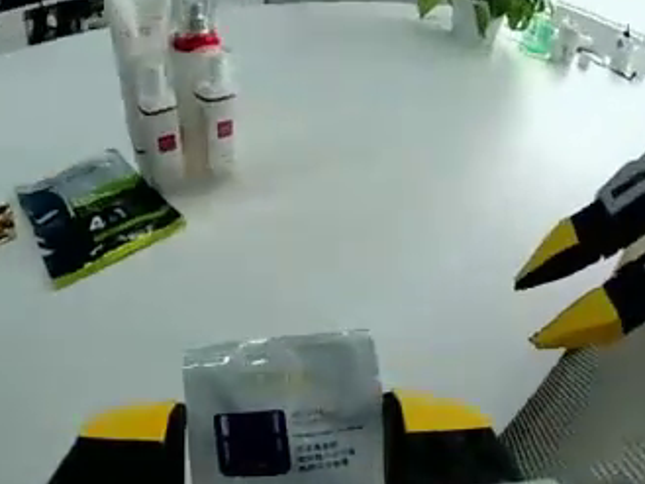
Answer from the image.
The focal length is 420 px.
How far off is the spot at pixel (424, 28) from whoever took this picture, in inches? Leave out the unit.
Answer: 40.5
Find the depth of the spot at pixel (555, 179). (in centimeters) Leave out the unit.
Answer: 43.1
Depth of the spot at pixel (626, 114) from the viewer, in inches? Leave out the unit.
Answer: 28.0
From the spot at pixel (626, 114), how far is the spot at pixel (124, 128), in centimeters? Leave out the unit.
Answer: 97.5
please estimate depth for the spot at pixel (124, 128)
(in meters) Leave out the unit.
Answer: 0.432
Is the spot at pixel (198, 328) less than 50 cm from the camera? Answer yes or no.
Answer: yes
